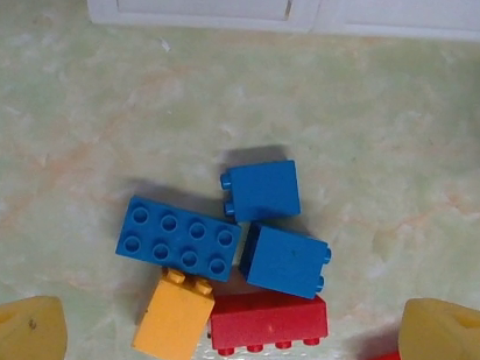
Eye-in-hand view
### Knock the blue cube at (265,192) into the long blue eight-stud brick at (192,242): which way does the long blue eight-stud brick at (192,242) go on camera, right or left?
left

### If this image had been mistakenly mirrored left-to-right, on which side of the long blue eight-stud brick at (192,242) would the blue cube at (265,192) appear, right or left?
left

